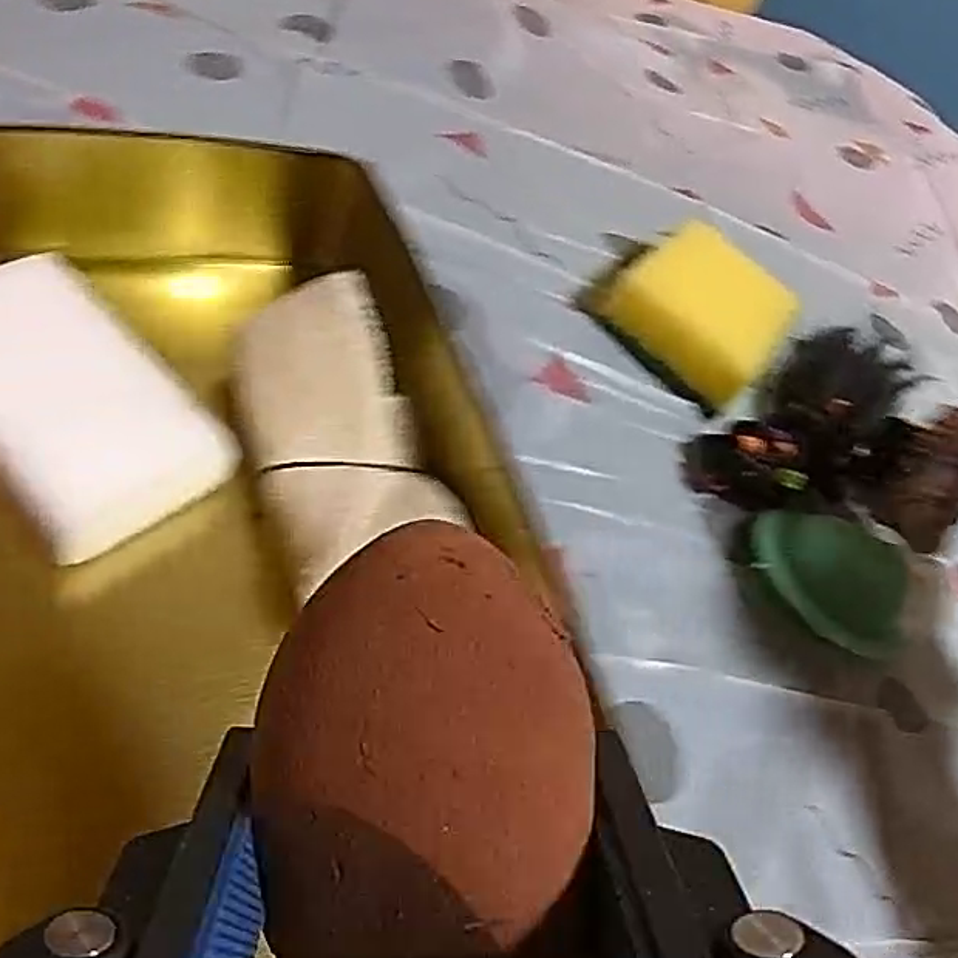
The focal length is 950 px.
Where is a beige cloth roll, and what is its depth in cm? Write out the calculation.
Location: (334, 427)
Edge pixels: (252, 466), (407, 399)
Apparent size = √((407 - 252)² + (466 - 399)²) = 169 px
Actual size ≈ 4.9 cm
Depth = focal length × actual size / apparent size = 950 × 4.9 / 169 = 27.5 cm
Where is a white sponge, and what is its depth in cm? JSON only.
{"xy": [79, 404], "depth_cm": 24.2}
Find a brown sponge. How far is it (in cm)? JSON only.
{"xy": [434, 798], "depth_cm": 9.3}
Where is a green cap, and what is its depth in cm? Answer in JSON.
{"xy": [828, 574], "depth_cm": 31.5}
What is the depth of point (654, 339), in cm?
38.0
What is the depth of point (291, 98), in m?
0.430
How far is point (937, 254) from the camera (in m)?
0.618
